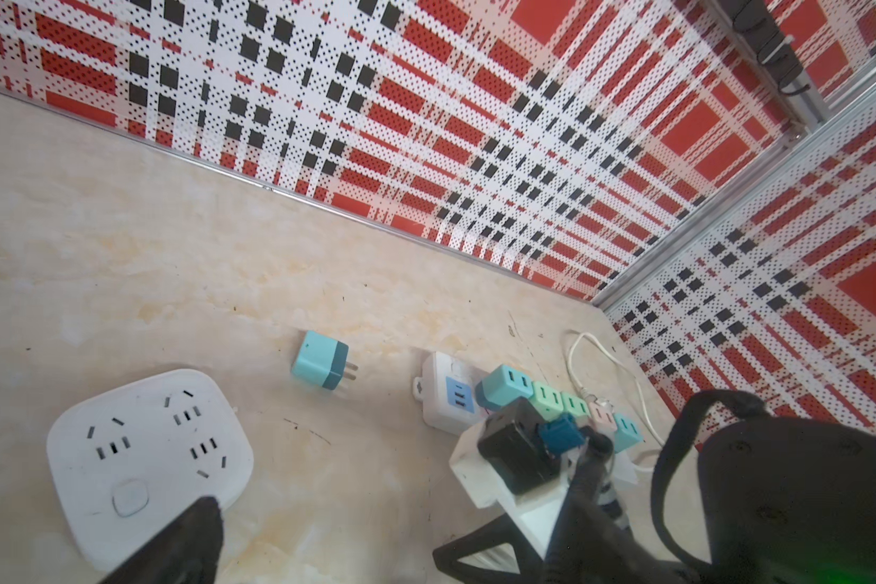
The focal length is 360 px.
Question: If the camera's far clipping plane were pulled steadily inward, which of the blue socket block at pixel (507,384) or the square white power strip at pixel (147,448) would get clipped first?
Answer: the blue socket block

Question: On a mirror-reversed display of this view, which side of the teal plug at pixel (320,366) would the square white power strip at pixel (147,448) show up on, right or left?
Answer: right

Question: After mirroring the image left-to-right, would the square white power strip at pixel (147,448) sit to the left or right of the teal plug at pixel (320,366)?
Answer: right

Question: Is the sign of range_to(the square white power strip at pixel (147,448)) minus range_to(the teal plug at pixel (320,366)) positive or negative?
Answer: negative

